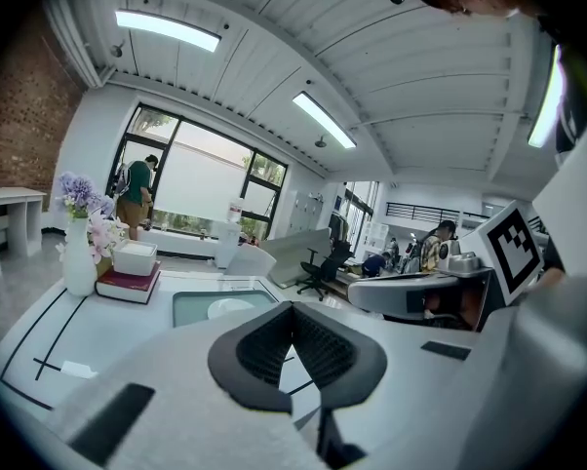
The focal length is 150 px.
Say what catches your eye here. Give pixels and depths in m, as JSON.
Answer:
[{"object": "tray", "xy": [187, 304], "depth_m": 0.368}]

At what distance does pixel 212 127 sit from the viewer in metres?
2.355

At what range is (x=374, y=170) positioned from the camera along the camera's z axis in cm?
308.8

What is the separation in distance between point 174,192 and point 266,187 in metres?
2.042

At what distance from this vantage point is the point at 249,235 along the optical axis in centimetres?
348.0

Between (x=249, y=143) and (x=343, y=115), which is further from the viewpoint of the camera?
(x=249, y=143)

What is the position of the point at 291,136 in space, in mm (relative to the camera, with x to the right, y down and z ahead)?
(-44, -2117, 2784)

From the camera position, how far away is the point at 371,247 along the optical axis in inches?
229.03

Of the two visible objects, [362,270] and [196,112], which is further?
[362,270]

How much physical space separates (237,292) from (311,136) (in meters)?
3.115

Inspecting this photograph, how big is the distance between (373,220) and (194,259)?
6.304m

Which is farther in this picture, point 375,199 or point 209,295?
point 375,199

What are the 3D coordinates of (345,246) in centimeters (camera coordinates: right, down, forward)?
(107.3, 23.4, 294.6)

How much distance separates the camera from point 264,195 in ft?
11.506

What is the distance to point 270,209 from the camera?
12.094 feet

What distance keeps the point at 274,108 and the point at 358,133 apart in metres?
1.494

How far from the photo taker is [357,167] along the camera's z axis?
3256 millimetres

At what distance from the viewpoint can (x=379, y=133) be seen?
1.938 metres
